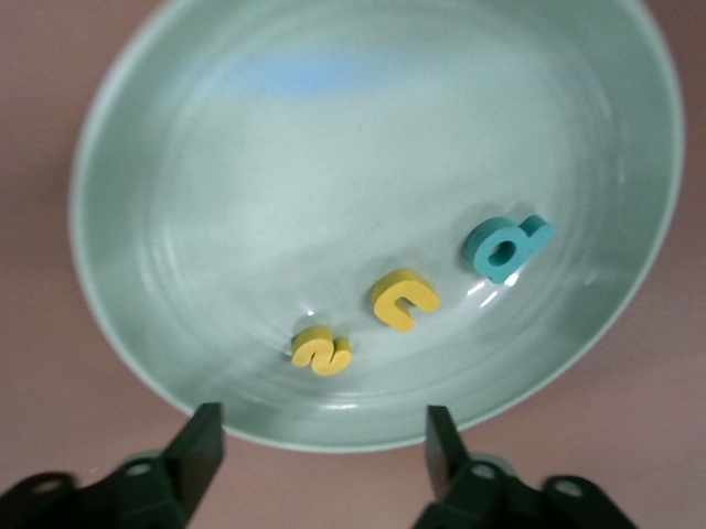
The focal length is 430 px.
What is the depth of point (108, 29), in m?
0.115
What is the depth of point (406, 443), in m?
0.201
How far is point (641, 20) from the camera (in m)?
0.111
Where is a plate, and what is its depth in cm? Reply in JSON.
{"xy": [166, 186], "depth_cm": 13.5}
